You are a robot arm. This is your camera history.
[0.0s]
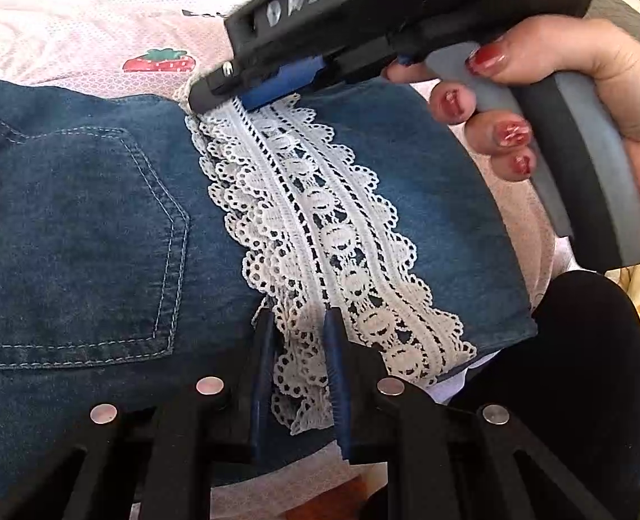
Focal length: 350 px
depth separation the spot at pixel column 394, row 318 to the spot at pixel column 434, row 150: 6.5 centimetres
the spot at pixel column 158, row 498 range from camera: 4.4 centimetres
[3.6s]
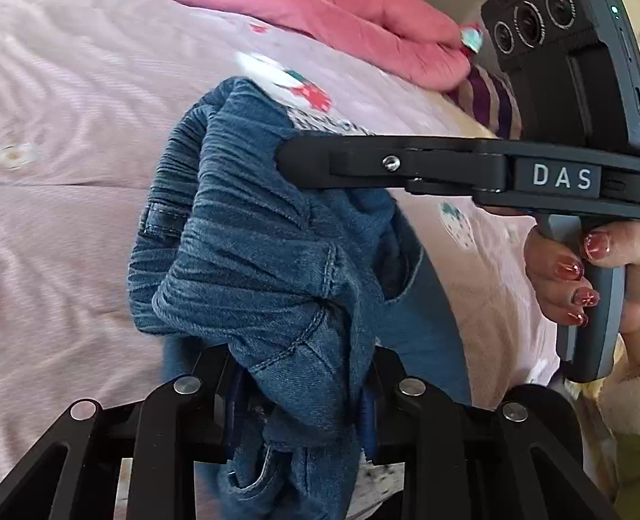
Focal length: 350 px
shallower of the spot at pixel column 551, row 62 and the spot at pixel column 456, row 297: The spot at pixel column 551, row 62
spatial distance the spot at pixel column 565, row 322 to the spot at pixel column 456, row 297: 16.0 centimetres
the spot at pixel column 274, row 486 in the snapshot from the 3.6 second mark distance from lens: 9.8 centimetres
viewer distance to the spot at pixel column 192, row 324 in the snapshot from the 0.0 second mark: 10.2 centimetres
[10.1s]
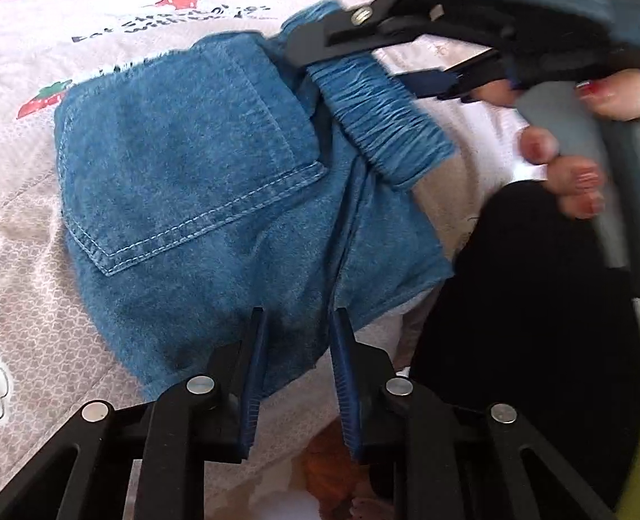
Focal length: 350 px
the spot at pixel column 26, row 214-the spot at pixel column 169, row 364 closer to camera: The spot at pixel column 169, row 364
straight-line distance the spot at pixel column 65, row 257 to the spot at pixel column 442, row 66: 39.6 centimetres
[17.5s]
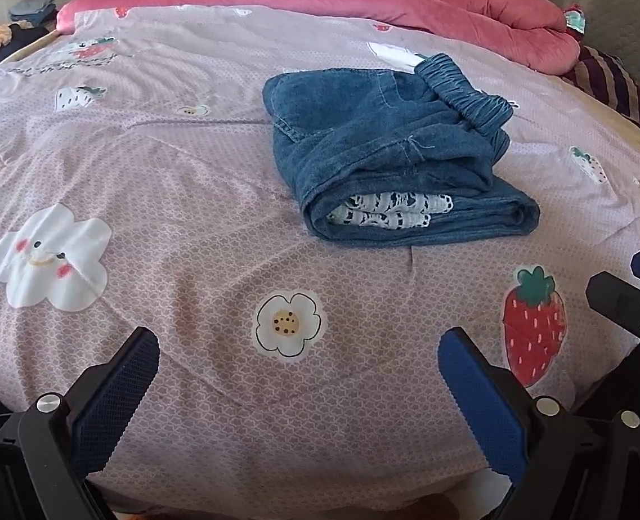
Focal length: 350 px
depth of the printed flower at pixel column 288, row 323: 16.4 centimetres
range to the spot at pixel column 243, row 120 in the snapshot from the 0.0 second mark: 16.4 centimetres
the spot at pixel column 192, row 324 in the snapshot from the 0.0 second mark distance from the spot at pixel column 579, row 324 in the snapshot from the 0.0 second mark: 24.6 centimetres
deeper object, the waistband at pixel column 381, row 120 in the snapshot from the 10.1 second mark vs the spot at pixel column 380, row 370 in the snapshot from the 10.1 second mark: The waistband at pixel column 381, row 120 in the snapshot from the 10.1 second mark
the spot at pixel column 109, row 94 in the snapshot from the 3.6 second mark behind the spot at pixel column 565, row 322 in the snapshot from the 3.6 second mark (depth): 12.2 centimetres
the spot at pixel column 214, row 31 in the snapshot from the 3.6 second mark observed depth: 46.0 centimetres
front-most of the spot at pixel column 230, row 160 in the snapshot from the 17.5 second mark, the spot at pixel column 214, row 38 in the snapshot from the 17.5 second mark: The spot at pixel column 230, row 160 in the snapshot from the 17.5 second mark
